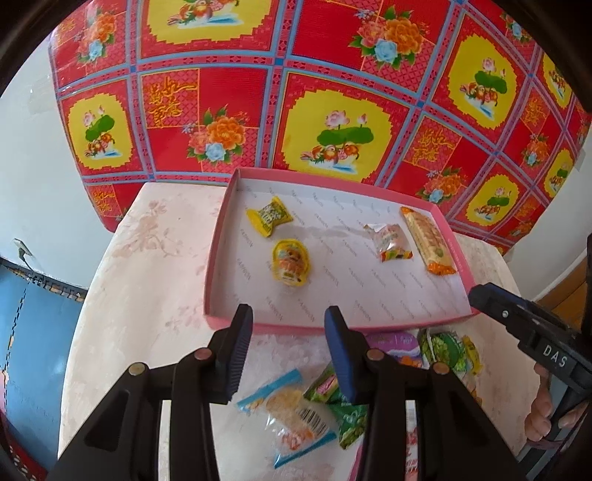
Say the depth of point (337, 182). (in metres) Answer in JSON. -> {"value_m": 0.259}
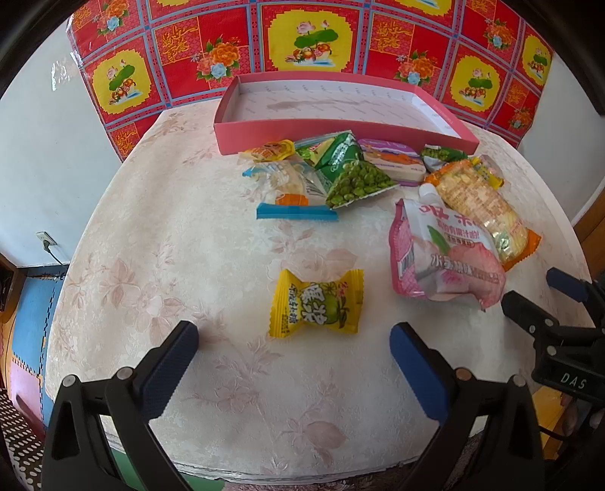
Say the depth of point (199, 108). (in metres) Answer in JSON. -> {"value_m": 0.255}
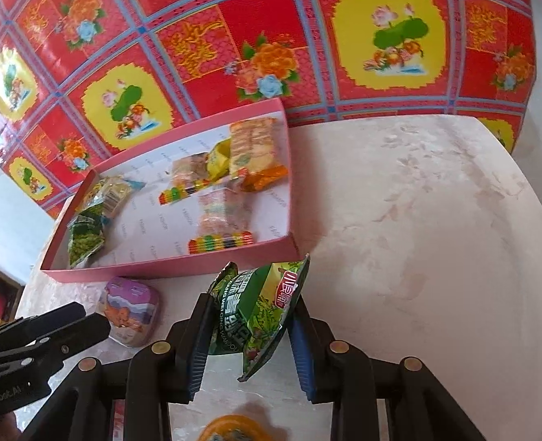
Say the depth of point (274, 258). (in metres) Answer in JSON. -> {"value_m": 0.148}
